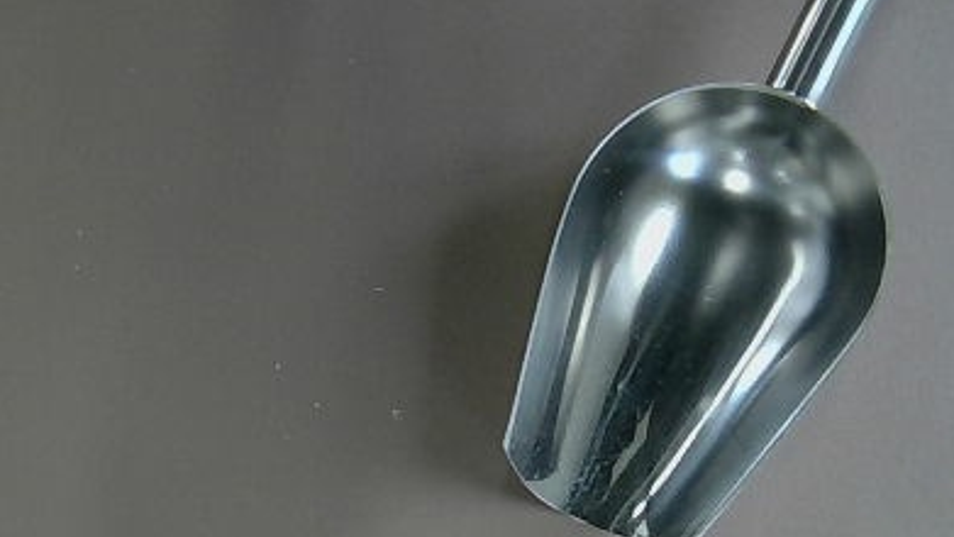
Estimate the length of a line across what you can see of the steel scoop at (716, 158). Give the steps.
Real span ≈ 8.3 cm
Endpoints: (621, 124), (884, 220)
Span in the image = sqrt((884 - 621)^2 + (220 - 124)^2) = 280 px
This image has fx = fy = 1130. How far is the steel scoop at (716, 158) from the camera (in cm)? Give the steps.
Distance from the camera = focal length * real span / span in the image = 1130 * 8.3 / 280 = 33.5 cm
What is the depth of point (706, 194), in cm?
35.6
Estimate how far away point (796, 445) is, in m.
0.380
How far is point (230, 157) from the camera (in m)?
0.386
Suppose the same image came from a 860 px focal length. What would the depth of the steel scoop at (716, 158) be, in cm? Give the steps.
Distance from the camera = focal length * real span / span in the image = 860 * 8.3 / 280 = 25.5 cm
